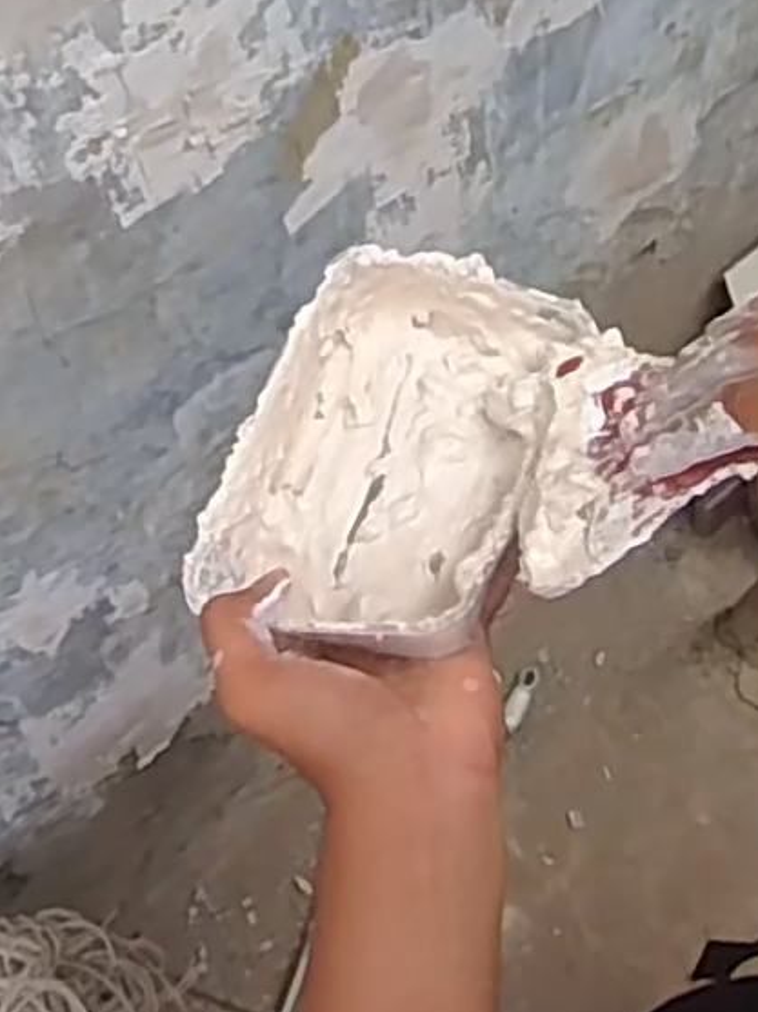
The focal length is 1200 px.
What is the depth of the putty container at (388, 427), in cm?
47.2
